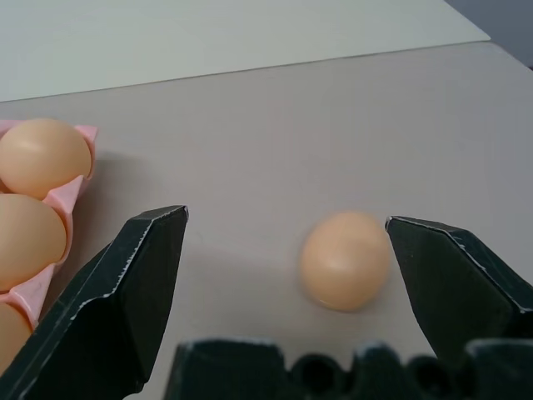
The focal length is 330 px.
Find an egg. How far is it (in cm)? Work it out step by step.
Location: (345, 260)
Edge pixels: (345, 212), (345, 310)
Apparent size = 310 - 212 = 98 px
Actual size ≈ 4.6 cm
Distance = focal length × actual size / apparent size = 330 × 4.6 / 98 = 15.5 cm
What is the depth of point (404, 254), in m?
0.093
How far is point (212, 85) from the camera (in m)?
0.276
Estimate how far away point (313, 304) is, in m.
0.163
